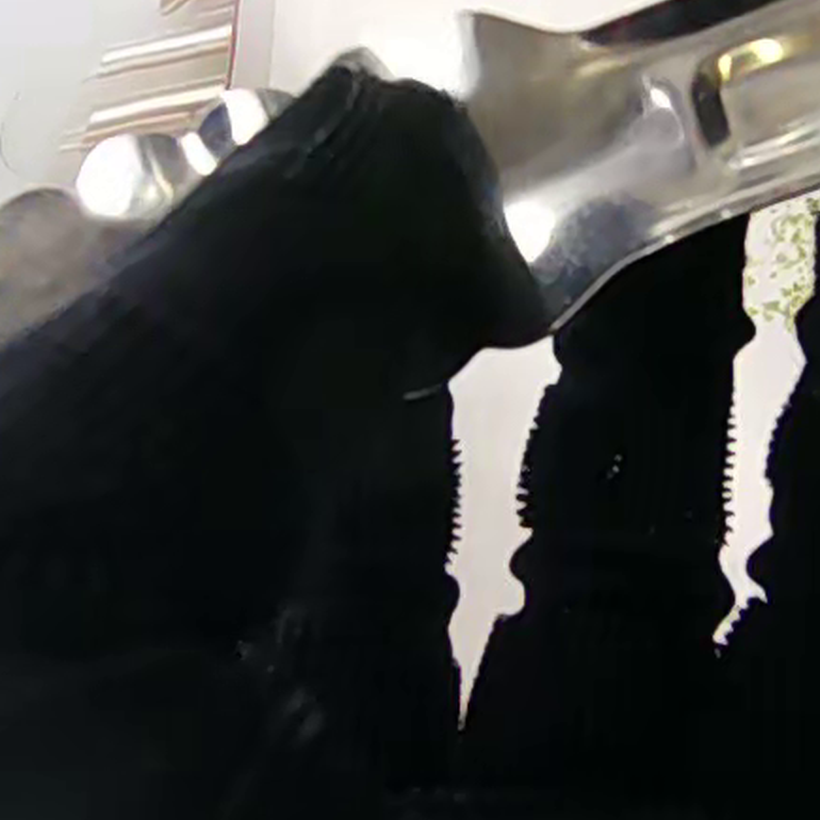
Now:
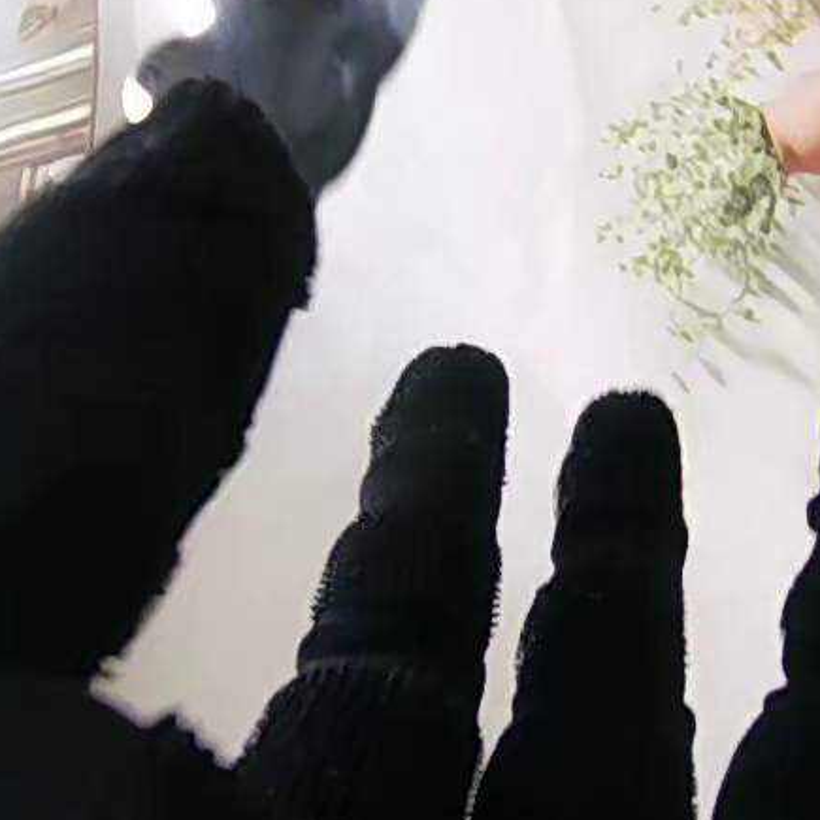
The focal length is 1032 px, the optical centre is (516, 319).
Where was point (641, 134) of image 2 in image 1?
hidden
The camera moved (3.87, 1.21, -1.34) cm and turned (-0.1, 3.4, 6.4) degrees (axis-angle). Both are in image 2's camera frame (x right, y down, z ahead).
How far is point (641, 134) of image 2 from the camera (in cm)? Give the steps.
Match in image 1: hidden, so can't triangulate
Estimated depth ≈ 72.6 cm
